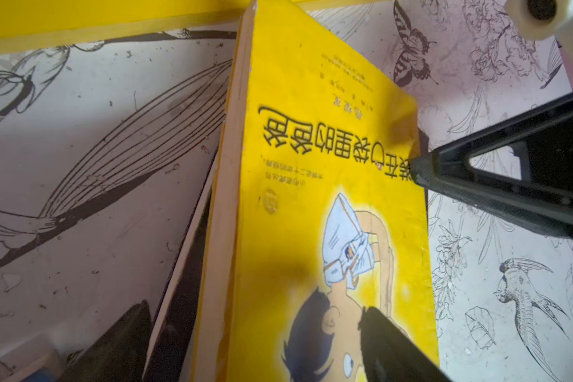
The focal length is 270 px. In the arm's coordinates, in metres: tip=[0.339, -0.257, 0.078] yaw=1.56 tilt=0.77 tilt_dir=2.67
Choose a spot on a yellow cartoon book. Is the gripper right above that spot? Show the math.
Yellow cartoon book: pixel (317, 250)
Going straight down, the gripper lands at: (252, 324)
Gap right in the image ≈ 0.032 m
Gap up in the image ≈ 0.022 m
Image right, in the arm's axes = (cos(yaw), sin(yaw)) = (cos(1.56), sin(1.56)) = (0.011, 1.000)
Image up, in the arm's axes = (-sin(yaw), cos(yaw)) = (-1.000, 0.011)
Move = gap right · image right + gap up · image up = 0.032 · (0.011, 1.000) + 0.022 · (-1.000, 0.011) = (-0.022, 0.032) m
Goal = tip + move = (0.339, -0.257) + (-0.022, 0.032) = (0.317, -0.225) m
Distance to move = √((-0.022)² + 0.032²) = 0.039 m
Lined up (within 0.02 m)? 0.039 ≥ 0.02, so no
